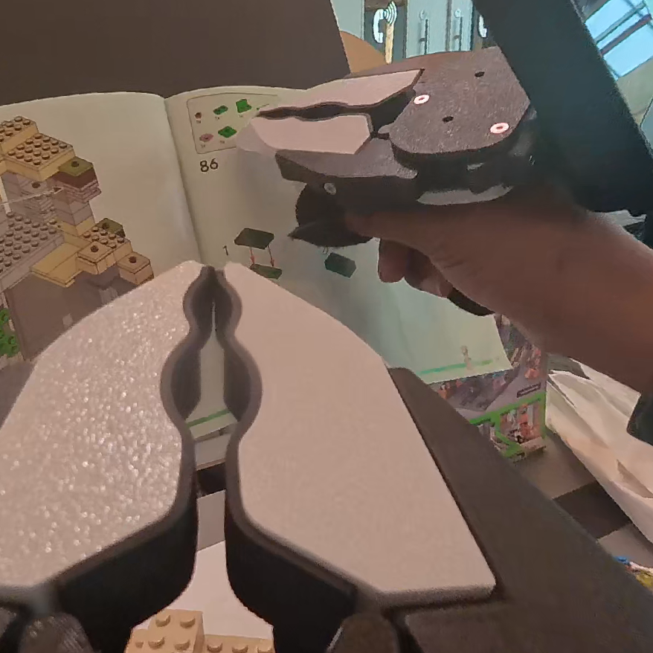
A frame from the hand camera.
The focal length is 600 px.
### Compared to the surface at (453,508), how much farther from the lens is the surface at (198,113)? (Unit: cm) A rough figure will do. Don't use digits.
Twenty-three centimetres

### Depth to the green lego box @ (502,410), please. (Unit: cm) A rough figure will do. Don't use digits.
Fifty-six centimetres

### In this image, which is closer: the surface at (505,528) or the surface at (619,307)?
The surface at (505,528)

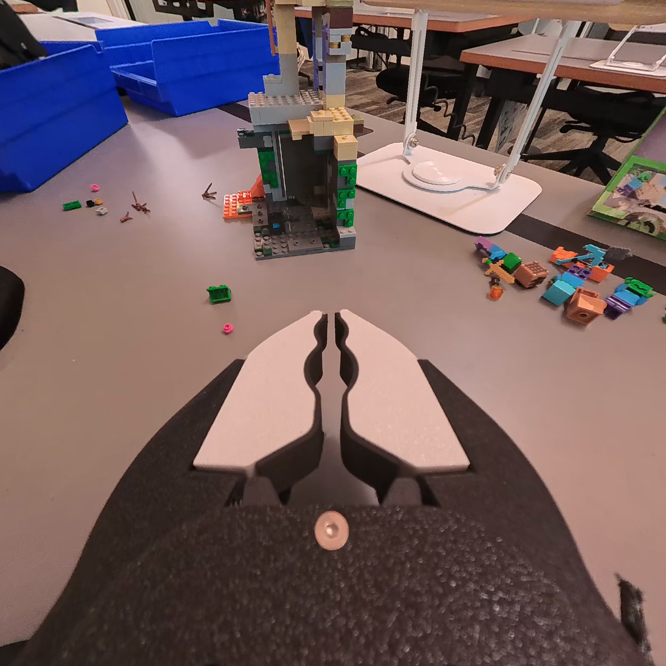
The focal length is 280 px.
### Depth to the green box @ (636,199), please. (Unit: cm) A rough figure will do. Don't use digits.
Twenty-nine centimetres

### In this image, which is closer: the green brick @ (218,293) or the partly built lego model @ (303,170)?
The green brick

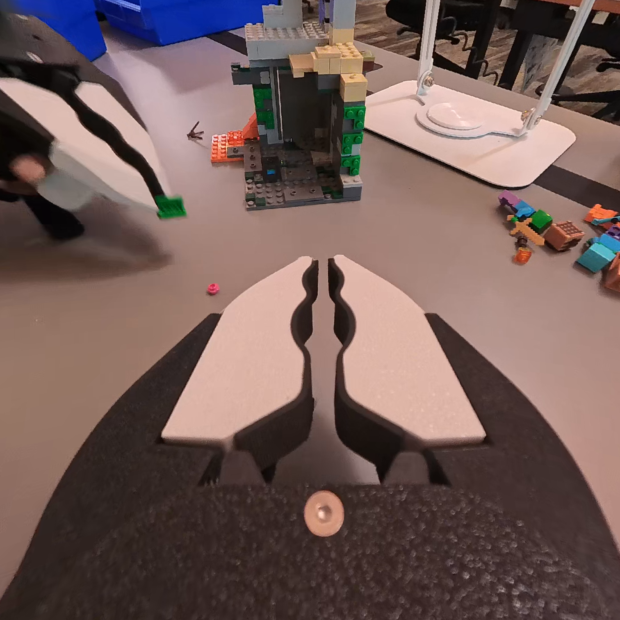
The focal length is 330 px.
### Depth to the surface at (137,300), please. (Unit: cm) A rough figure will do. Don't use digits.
Twenty-two centimetres

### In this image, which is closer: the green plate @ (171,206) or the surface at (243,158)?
The green plate @ (171,206)

